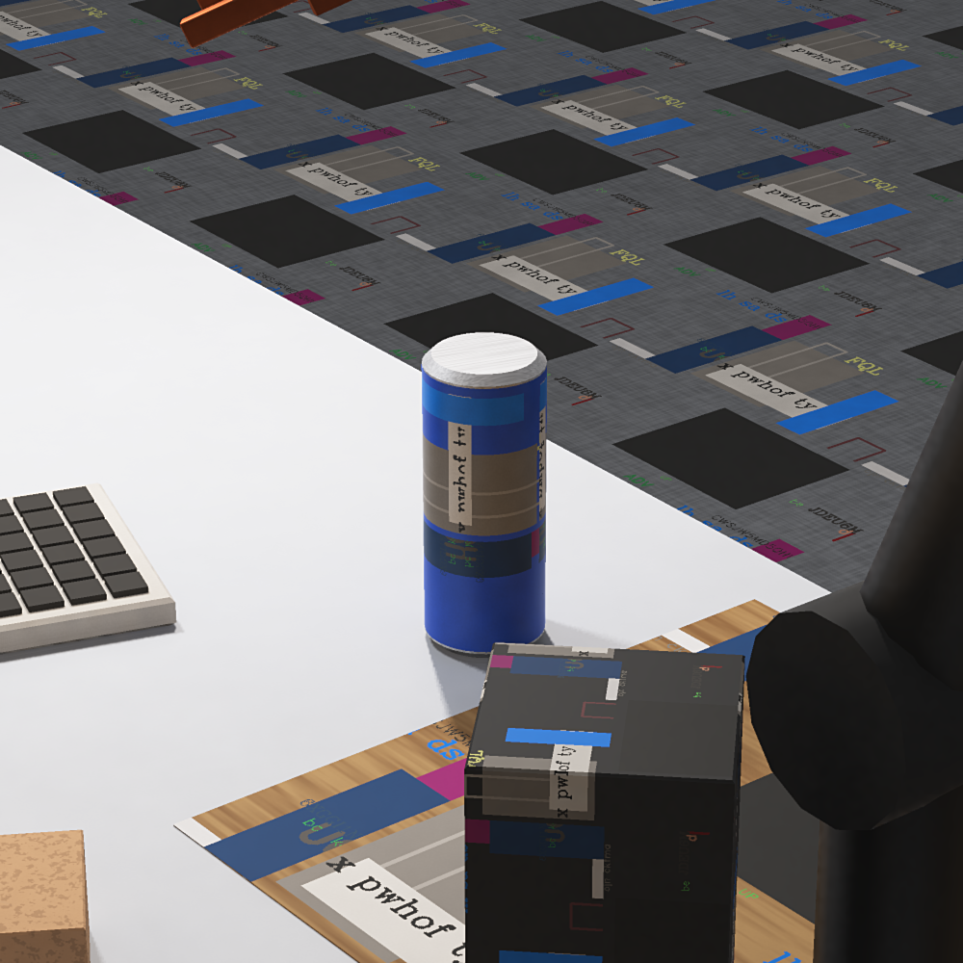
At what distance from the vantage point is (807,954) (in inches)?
47.42

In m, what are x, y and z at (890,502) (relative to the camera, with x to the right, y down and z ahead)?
(0.394, 0.020, 3.141)

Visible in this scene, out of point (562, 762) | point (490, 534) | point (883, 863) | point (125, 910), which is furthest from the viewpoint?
point (490, 534)

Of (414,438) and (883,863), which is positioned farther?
(414,438)

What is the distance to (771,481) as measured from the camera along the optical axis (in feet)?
10.441

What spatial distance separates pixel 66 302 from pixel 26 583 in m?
0.372

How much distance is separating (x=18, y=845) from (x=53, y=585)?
0.263 metres

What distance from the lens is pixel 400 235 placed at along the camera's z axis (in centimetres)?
379.2

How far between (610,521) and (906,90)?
282.6 cm

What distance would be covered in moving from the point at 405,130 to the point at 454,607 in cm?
277.0

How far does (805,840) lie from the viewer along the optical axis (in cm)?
127.7

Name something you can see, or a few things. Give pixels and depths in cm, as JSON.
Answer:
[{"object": "can", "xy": [483, 492], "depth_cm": 137.7}]

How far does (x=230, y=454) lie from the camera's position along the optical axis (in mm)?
1607

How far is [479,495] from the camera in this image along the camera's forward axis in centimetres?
137.7

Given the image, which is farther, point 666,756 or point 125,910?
point 125,910

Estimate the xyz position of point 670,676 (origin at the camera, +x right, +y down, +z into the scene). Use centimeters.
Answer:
(5.5, 5.7, 95.3)

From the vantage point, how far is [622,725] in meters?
0.927

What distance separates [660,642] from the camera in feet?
4.677
